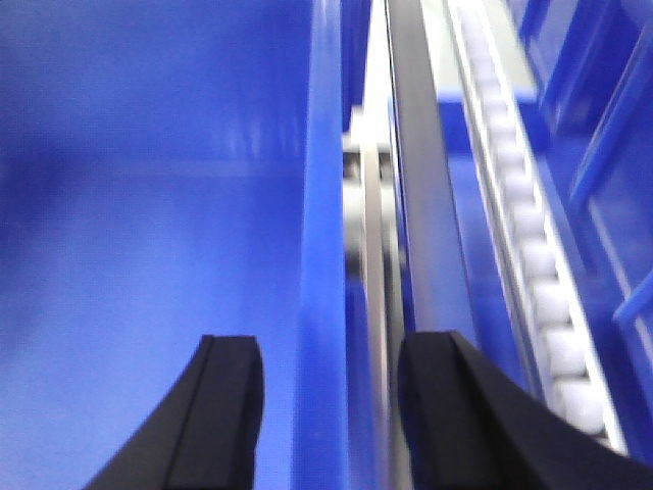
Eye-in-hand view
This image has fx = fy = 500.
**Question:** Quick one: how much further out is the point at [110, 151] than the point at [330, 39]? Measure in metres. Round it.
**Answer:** Approximately 0.15 m

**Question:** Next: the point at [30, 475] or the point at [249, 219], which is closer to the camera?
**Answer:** The point at [30, 475]

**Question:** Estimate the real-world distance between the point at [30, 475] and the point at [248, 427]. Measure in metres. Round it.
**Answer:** Approximately 0.25 m

